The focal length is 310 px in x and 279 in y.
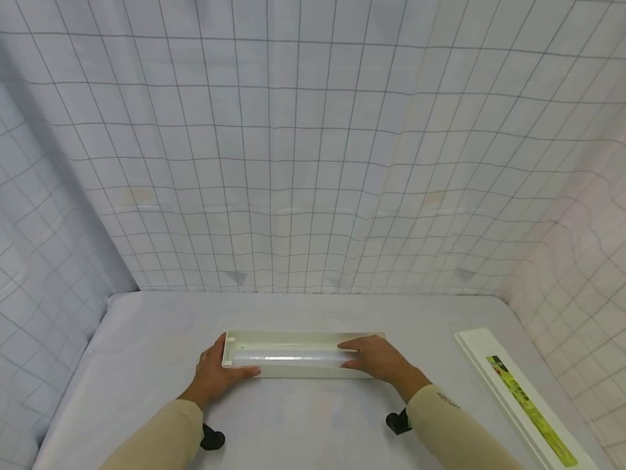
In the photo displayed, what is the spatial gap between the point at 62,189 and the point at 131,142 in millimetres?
187

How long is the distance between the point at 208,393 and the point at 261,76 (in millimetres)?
586

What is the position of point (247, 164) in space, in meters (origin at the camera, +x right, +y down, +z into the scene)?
(-0.118, -0.140, 0.550)

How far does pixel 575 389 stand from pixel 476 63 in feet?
2.28

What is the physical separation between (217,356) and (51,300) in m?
0.32

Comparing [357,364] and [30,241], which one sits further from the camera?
[357,364]

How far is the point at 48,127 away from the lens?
469mm

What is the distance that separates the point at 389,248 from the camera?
73.4 centimetres

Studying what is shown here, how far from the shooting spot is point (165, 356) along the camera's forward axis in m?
0.68

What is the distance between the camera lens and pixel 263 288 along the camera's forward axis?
80.5 centimetres

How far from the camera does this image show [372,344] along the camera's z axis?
0.60 meters

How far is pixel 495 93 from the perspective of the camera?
508 mm

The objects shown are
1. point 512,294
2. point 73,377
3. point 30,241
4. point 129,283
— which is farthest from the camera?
point 512,294

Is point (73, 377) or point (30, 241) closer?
point (30, 241)

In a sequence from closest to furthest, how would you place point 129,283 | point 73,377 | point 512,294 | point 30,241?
point 30,241, point 73,377, point 129,283, point 512,294

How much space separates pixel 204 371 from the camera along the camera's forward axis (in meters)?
0.58

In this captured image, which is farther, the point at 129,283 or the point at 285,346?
the point at 129,283

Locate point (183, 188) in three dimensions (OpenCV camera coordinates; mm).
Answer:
(-243, -97, 568)

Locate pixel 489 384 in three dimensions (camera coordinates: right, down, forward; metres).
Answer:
(0.356, 0.335, 0.658)

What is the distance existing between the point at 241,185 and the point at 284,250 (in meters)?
0.20

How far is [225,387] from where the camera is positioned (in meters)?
0.57

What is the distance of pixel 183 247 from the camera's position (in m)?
0.68

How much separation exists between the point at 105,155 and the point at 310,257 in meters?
0.46
